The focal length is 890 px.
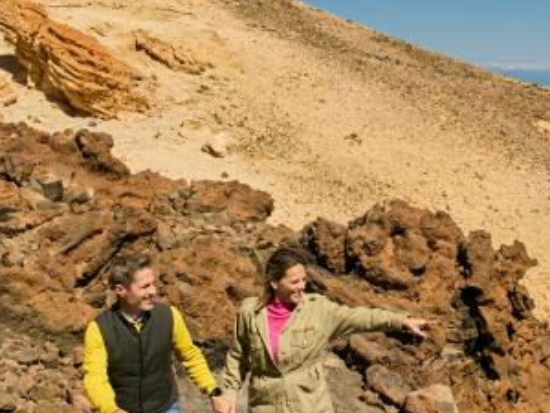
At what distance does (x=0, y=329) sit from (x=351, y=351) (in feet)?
11.5

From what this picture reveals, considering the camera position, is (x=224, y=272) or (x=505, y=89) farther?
(x=505, y=89)

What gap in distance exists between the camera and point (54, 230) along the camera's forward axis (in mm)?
8901

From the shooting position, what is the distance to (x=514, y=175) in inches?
677

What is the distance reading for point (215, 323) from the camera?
29.5 ft

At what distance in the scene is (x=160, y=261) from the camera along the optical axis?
9306mm

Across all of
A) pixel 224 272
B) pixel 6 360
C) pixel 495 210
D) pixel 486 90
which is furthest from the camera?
pixel 486 90

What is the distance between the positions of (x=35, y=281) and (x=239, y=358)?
3.67 m

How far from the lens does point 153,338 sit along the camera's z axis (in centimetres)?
487

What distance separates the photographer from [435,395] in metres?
8.79

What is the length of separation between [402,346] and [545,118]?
496 inches

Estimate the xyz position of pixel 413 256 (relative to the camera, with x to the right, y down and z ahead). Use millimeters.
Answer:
(1739, 617, 11021)

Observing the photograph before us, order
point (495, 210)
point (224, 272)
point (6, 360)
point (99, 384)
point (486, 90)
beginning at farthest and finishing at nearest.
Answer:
point (486, 90), point (495, 210), point (224, 272), point (6, 360), point (99, 384)

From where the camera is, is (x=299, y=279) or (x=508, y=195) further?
(x=508, y=195)

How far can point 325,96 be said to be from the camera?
1898cm

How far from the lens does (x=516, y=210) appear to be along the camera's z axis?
15694 millimetres

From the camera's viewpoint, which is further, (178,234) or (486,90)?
(486,90)

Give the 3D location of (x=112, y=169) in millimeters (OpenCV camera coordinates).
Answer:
(-2014, -450, 11723)

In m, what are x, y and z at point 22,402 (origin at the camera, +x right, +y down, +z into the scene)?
(-1.82, 1.44, 6.76)

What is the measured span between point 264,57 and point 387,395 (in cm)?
1258

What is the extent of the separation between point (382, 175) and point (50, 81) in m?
6.16

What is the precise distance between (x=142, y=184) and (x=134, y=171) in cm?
279

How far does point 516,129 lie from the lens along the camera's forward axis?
64.4ft
